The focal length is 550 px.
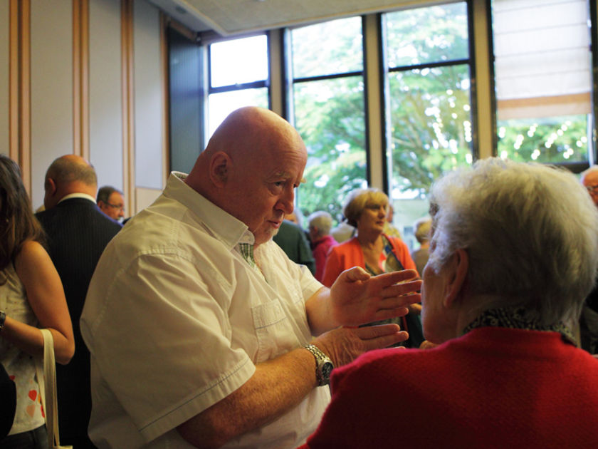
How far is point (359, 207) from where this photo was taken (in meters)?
3.58

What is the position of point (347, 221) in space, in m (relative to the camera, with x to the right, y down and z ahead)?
(0.32, -0.02, 3.74)

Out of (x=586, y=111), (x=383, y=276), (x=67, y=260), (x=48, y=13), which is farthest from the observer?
(x=586, y=111)

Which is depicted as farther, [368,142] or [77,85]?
[368,142]

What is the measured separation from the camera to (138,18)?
7.62 m

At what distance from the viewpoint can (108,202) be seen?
4.63 meters

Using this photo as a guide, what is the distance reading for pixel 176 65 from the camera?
27.6ft

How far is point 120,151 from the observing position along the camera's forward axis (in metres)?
7.23

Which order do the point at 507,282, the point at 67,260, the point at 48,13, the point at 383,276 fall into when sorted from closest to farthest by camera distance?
1. the point at 507,282
2. the point at 383,276
3. the point at 67,260
4. the point at 48,13

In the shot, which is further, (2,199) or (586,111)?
(586,111)

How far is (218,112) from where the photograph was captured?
355 inches

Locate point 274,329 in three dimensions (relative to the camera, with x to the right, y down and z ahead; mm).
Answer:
(-61, 258, 1356)

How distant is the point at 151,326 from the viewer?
1.13 metres

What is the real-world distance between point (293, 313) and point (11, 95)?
5.23m

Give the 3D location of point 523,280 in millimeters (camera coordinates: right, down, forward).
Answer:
(380, 95, 961)

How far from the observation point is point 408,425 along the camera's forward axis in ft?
2.90

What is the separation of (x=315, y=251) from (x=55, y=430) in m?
3.72

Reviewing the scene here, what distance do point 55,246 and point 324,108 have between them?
657 cm

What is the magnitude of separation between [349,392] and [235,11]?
7522mm

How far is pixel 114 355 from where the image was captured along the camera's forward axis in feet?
3.79

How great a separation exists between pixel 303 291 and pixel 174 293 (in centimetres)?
57

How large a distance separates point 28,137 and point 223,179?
5.15m

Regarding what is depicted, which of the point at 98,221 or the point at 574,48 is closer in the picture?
the point at 98,221
